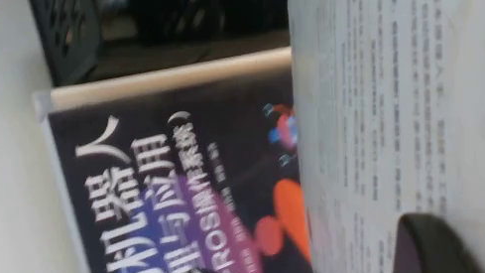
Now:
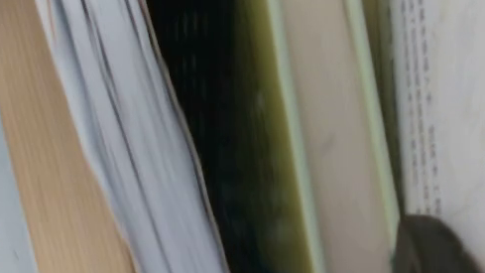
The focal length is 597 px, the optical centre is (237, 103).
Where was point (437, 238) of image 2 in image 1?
on the gripper
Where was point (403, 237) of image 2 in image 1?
on the gripper
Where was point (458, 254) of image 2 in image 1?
on the gripper
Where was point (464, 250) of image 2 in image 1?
on the gripper
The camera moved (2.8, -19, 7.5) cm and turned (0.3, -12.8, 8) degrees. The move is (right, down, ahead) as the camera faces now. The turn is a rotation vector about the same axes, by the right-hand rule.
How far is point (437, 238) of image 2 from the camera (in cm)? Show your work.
Same point in image 1: it moves with the camera, so can't triangulate
Estimated depth ≈ 9.7 cm
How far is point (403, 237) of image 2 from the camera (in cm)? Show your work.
Same point in image 1: it moves with the camera, so can't triangulate
Estimated depth ≈ 10.5 cm
